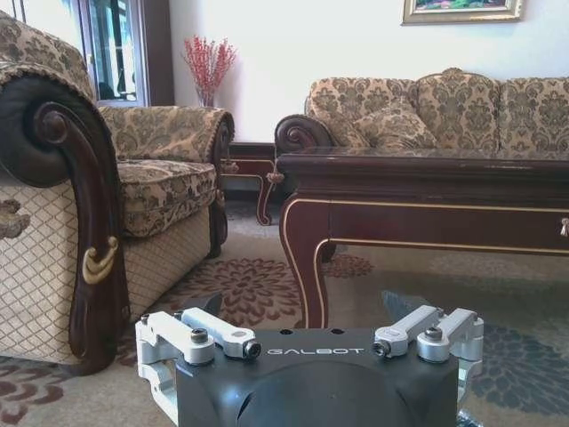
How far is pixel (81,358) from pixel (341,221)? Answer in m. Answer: 0.66 m
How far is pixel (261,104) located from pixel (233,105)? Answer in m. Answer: 0.23 m
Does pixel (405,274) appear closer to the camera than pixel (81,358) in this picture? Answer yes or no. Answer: no
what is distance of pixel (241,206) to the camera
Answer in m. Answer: 2.74 m
